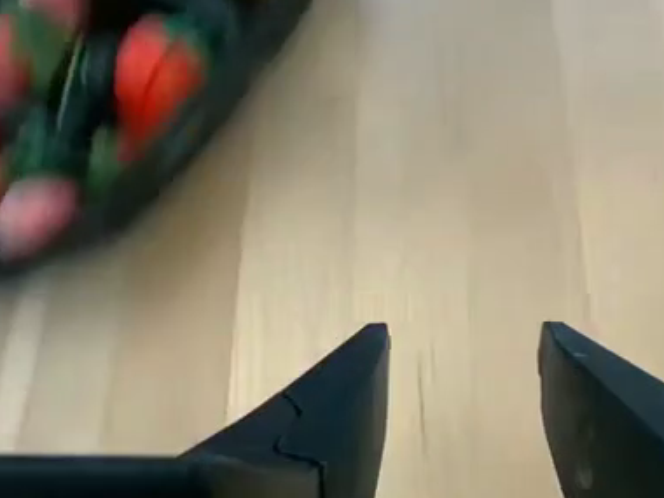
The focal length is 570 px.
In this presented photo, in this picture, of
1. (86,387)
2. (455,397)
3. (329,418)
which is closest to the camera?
(329,418)

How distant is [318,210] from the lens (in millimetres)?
252

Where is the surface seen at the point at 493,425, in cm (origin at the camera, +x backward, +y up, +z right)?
(-20.7, -6.7, 6.1)

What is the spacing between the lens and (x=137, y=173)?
21.7cm

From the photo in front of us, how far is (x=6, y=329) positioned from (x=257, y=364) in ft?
0.361

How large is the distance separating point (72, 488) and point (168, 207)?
23.7 centimetres

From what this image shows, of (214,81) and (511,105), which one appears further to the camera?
(511,105)

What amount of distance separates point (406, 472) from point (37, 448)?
0.473 ft

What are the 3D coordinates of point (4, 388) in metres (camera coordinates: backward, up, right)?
(-0.249, -0.057, -0.131)

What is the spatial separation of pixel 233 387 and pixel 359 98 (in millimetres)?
140

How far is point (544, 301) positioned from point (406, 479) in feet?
0.287

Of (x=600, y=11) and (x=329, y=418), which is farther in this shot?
(x=600, y=11)

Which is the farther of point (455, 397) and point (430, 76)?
point (430, 76)

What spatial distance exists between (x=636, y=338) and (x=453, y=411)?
7.8 cm

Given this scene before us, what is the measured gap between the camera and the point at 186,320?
0.245 metres

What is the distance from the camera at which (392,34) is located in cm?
27.8

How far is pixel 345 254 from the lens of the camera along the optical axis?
9.54 inches

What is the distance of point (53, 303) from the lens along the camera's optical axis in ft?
0.848

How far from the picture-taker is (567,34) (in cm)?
26.0

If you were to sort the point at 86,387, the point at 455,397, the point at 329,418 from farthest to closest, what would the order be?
the point at 86,387, the point at 455,397, the point at 329,418

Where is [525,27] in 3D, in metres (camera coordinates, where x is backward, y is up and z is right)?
(-0.266, 0.109, 0.095)

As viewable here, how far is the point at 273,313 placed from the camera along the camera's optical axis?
239 mm

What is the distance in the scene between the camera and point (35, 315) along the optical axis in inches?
10.15
